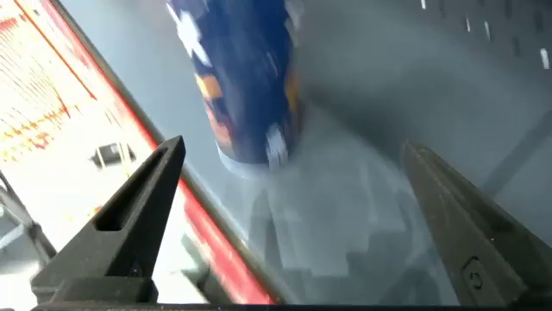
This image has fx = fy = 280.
i need the depth for the point at (329,239)
I need it in mm. Roughly is fine.
Answer: 211 millimeters
Tell me which of the point at (333,216) and the point at (360,62) sits nearer to the lens.
Answer: The point at (333,216)
what depth is the point at (435,118) at
I need it in mm. Roughly is fine.
Answer: 263 millimeters
